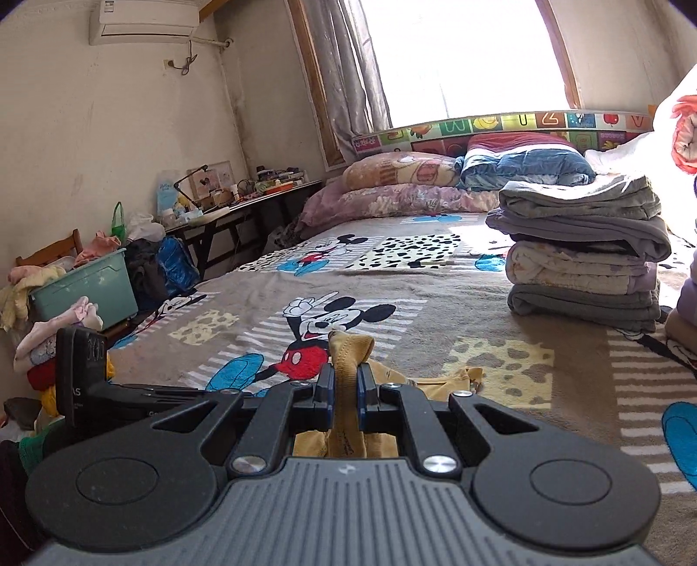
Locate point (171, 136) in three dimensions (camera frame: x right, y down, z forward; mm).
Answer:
(-1107, -1014, 1701)

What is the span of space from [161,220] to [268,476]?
182.7 centimetres

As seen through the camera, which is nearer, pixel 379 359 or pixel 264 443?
pixel 264 443

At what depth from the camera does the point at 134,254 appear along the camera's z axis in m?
1.24

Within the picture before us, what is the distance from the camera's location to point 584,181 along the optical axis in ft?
2.90

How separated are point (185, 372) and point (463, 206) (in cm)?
106.5

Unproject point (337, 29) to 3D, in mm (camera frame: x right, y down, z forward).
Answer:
(-35, -1480, 1372)

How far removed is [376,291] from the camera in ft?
2.10

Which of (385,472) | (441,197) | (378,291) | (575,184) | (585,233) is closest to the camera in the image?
(385,472)

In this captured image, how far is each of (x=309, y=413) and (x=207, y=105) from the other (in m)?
2.47

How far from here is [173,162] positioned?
1733 mm

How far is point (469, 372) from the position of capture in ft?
1.11

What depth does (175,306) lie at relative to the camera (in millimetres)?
850

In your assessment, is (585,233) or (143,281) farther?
(143,281)

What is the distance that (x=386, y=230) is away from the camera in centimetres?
112.8

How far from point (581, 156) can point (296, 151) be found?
1.70m

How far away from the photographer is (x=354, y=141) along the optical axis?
1.69 meters
